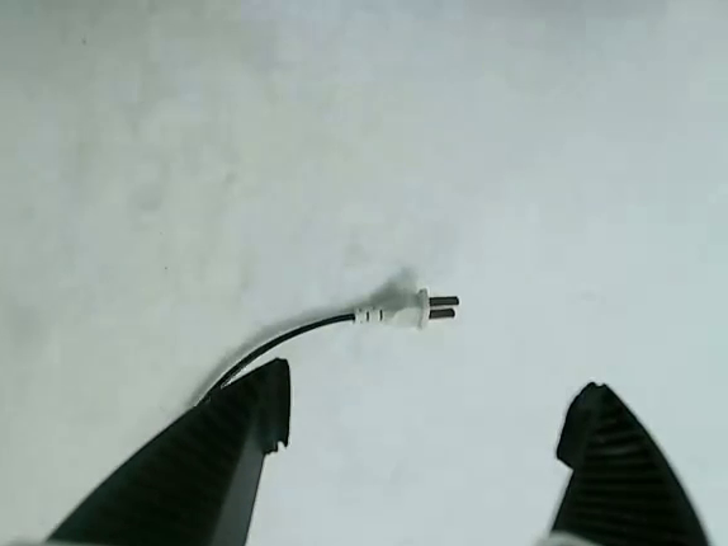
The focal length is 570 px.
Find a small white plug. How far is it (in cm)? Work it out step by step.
Location: (411, 310)
Edge pixels: (355, 322), (459, 301)
Apparent size = sqrt((459 - 355)^2 + (322 - 301)^2) = 106 px
Physical size ≈ 5.6 cm
Distance = focal length * physical size / apparent size = 570 * 5.6 / 106 = 30.1 cm
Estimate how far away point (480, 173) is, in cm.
30.0
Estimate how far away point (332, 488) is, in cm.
30.7
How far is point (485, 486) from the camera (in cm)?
33.4
